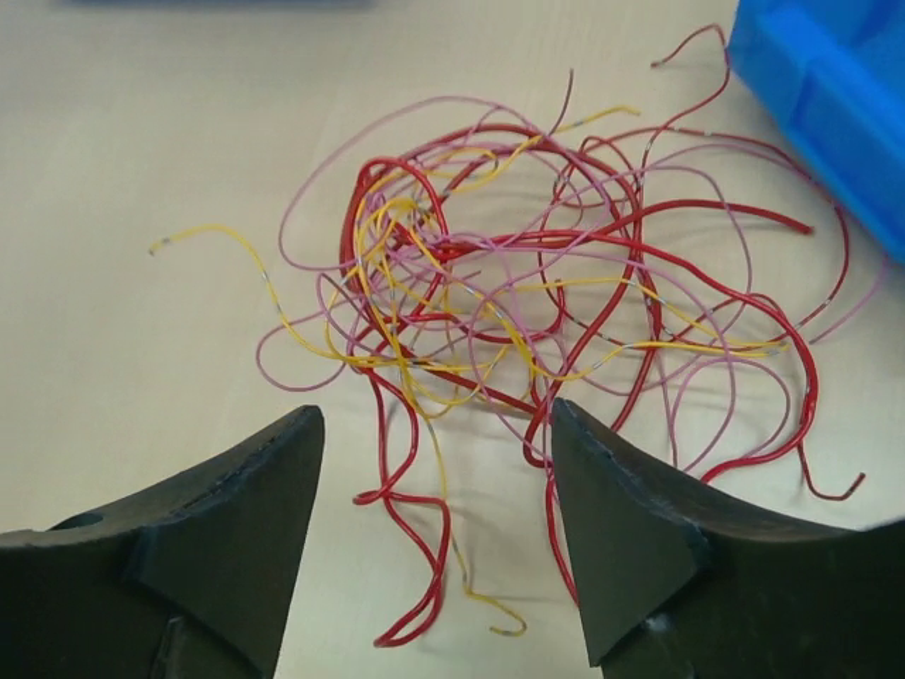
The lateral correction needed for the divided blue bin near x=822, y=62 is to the right.
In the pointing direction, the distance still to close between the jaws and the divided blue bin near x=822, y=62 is 4.7 inches.
